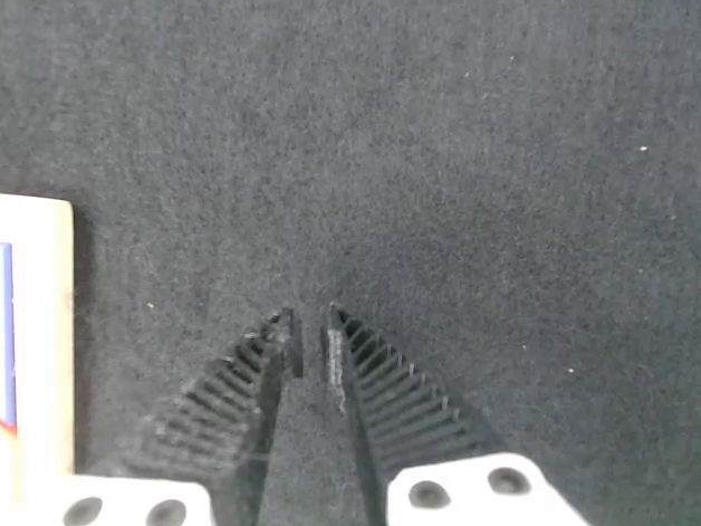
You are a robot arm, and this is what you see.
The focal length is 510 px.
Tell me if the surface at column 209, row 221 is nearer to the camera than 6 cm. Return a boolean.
false
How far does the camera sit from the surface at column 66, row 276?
approx. 12.9 cm
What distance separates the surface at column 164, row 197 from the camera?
approx. 13.0 cm
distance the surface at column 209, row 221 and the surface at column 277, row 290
approx. 2.5 cm
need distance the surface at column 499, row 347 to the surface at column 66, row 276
approx. 11.5 cm
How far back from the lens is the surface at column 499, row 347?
approx. 14.0 cm
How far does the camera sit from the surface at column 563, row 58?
approx. 12.7 cm
